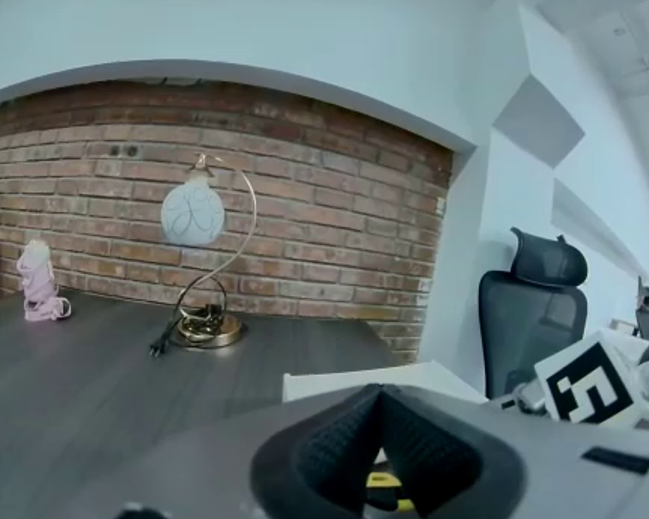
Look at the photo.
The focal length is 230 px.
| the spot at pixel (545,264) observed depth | 47 centimetres. |
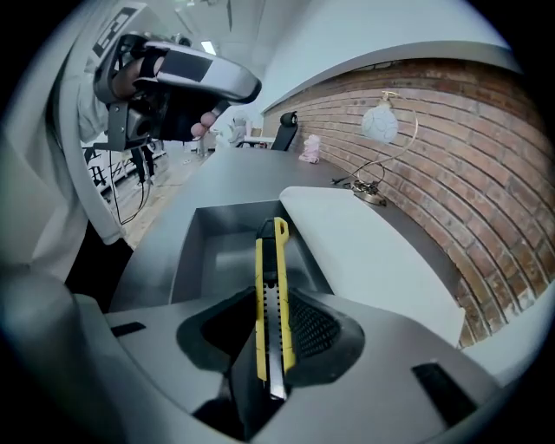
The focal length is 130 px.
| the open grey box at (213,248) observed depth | 18 centimetres. |
